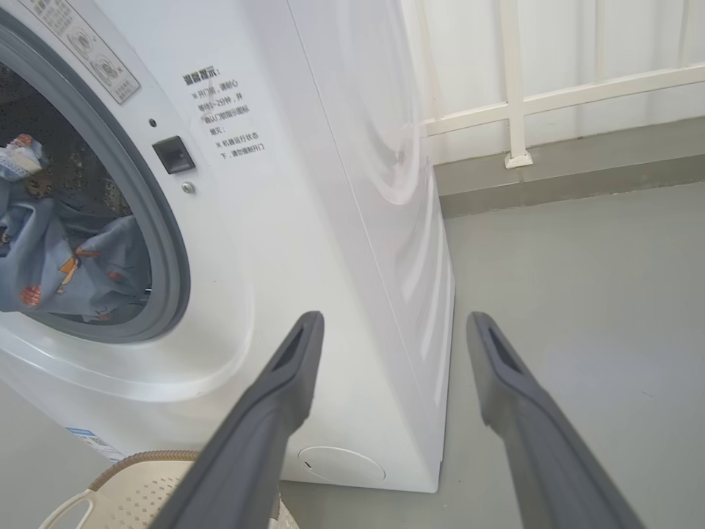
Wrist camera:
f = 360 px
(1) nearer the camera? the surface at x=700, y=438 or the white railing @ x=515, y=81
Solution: The surface at x=700, y=438.
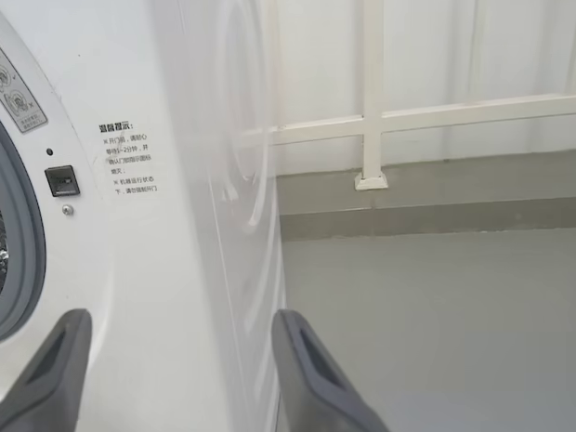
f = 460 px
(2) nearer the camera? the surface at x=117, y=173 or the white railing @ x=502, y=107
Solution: The surface at x=117, y=173.
